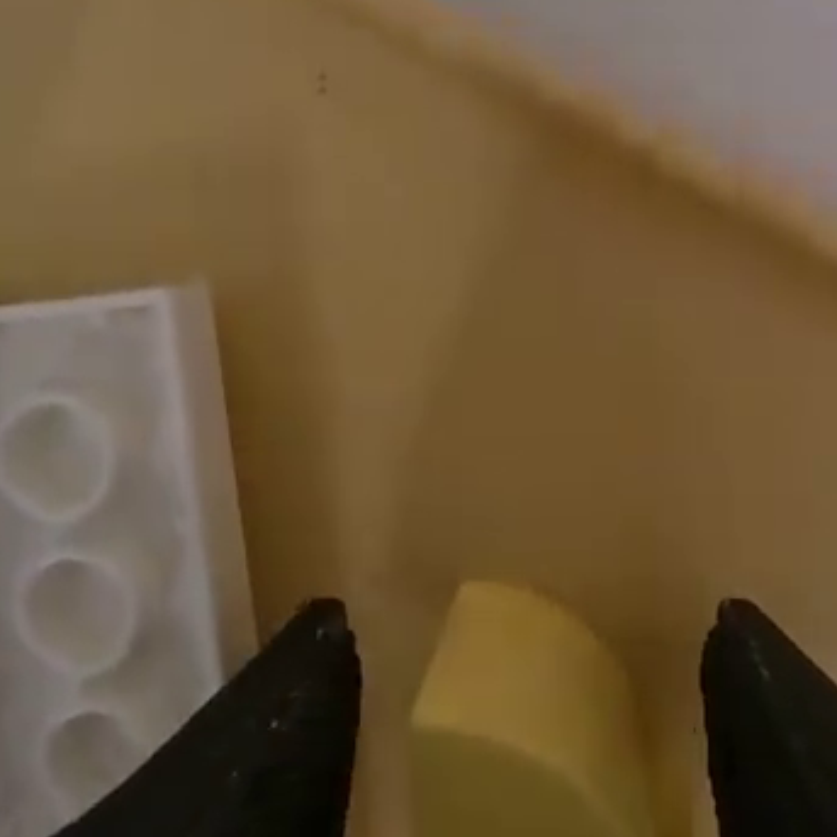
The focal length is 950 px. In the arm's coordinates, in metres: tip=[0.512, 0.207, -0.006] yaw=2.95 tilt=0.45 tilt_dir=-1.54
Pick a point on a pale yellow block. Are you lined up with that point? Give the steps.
Pale yellow block: pixel (524, 740)
Spot straight below the gripper: (526, 653)
Error right in the image ≈ 0.002 m
Error up in the image ≈ 0.000 m
Image right, in the arm's axes = (cos(yaw), sin(yaw)) = (cos(2.95), sin(2.95)) = (-0.982, 0.190)
Image up, in the arm's axes = (-sin(yaw), cos(yaw)) = (-0.190, -0.982)
Move = error right × image right + error up × image up = 0.002 × (-0.982, 0.190) + 0.000 × (-0.190, -0.982) = (-0.002, 0.000) m
New position = tip + move = (0.512, 0.207) + (-0.002, 0.000) = (0.510, 0.207) m
Distance to move = √((-0.002)² + 0.000²) = 0.002 m
Lined up (within 0.02 m)? 0.002 < 0.02, so yes
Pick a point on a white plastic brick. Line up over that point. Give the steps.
White plastic brick: pixel (76, 543)
Spot straight below the gripper: (526, 653)
Error right in the image ≈ -0.044 m
Error up in the image ≈ 0.012 m
Image right, in the arm's axes = (cos(yaw), sin(yaw)) = (cos(2.95), sin(2.95)) = (-0.982, 0.190)
Image up, in the arm's axes = (-sin(yaw), cos(yaw)) = (-0.190, -0.982)
Move = error right × image right + error up × image up = -0.044 × (-0.982, 0.190) + 0.012 × (-0.190, -0.982) = (0.041, -0.020) m
New position = tip + move = (0.512, 0.207) + (0.041, -0.020) = (0.553, 0.187) m
Distance to move = √(0.041² + (-0.020)²) = 0.046 m
Lined up to begin with (within 0.02 m)? 0.046 ≥ 0.02, so no
